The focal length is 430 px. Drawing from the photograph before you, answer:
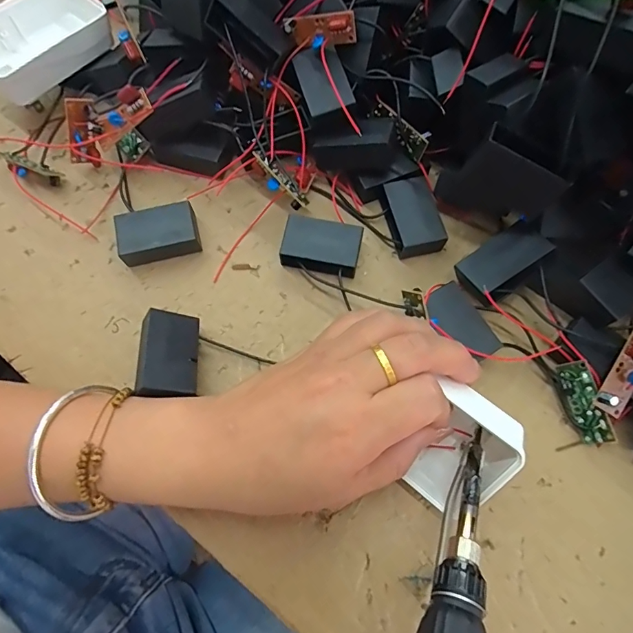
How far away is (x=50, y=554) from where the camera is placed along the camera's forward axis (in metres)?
0.327

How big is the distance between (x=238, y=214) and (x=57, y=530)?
0.934ft

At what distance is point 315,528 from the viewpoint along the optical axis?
22.3 cm

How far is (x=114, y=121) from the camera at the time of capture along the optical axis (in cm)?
26.0

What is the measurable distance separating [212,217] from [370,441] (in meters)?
0.189

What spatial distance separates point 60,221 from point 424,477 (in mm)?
275

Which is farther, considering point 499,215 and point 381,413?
point 499,215

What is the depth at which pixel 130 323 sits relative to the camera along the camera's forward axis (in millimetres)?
261

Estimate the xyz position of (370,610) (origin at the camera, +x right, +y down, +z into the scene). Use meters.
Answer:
(0.027, 0.146, 0.211)

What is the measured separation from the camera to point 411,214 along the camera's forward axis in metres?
0.267

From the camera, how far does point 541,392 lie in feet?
0.808

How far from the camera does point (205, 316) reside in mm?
261

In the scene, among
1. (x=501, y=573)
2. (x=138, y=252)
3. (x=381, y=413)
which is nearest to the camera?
(x=381, y=413)

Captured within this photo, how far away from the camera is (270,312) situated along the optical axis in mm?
263

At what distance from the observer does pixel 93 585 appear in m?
0.328

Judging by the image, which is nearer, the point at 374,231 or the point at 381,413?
the point at 381,413

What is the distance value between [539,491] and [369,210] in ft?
0.638

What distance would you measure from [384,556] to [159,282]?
0.671 ft

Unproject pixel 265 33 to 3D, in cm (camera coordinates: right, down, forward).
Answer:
(-3.0, -16.9, 25.4)

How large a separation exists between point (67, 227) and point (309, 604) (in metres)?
0.269

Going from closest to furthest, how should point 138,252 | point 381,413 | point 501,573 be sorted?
point 381,413
point 501,573
point 138,252

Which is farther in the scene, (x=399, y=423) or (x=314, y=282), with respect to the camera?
(x=314, y=282)

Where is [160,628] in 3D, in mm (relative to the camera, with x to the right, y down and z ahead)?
(-119, 238, 325)
